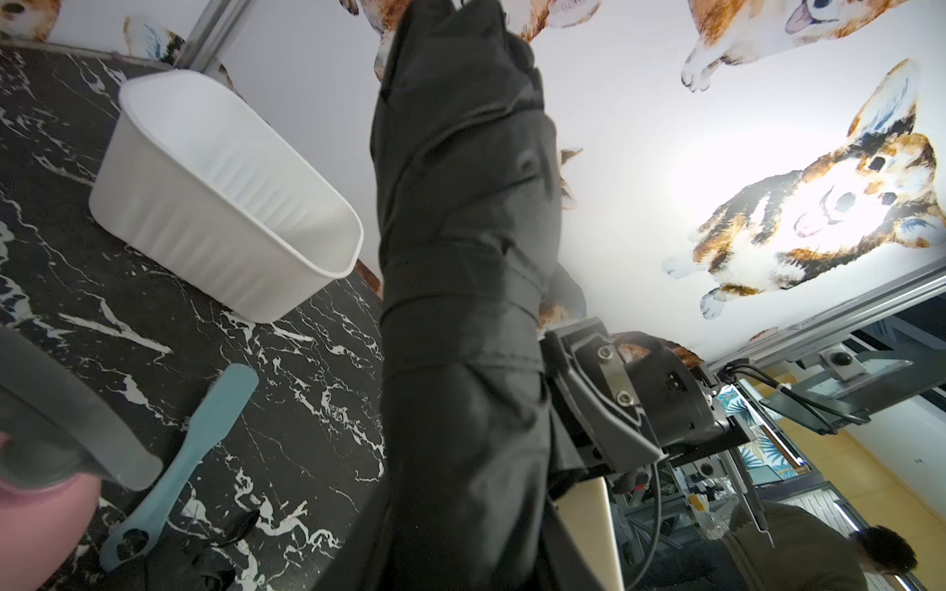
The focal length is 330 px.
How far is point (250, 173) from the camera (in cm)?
42.9
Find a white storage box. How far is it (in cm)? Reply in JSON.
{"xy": [208, 193], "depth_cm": 29.6}
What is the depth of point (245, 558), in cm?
29.2
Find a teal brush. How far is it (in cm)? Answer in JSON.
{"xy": [136, 534], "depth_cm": 24.7}
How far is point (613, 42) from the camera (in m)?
0.52
